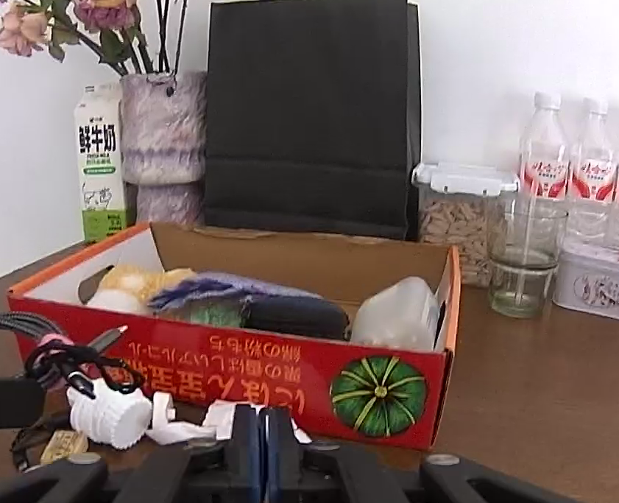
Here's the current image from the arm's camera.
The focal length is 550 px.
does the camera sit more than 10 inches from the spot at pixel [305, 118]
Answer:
yep
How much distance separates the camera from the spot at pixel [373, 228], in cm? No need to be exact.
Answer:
It's 62 centimeters away.
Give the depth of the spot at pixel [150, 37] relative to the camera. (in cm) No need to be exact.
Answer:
About 70 centimeters.
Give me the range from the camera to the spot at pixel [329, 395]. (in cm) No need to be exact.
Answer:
It's about 33 centimeters away.
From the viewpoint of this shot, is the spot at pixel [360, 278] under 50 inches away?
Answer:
yep
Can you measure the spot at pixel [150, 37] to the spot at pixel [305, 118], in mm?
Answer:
It's about 273 millimeters.
